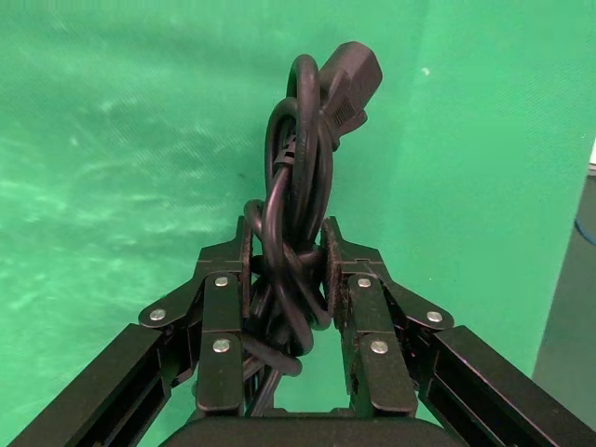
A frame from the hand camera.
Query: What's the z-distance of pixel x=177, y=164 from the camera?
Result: Its depth is about 18.7 cm.
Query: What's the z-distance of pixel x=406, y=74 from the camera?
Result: Its depth is about 21.7 cm.
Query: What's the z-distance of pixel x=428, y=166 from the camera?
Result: Its depth is about 23.9 cm.
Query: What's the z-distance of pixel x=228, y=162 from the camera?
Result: Its depth is about 19.4 cm.
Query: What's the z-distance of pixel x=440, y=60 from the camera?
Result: Its depth is about 22.1 cm.
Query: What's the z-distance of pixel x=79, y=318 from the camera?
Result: Its depth is about 19.6 cm.
